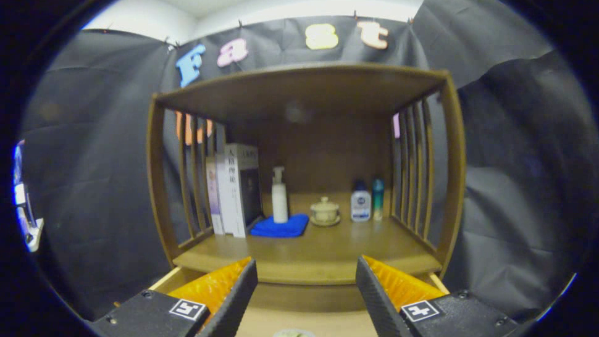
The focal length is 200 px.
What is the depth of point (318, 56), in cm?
91.2
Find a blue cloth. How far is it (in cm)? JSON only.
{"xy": [266, 228], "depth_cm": 49.6}
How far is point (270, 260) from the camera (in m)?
0.361
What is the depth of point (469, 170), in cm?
70.5
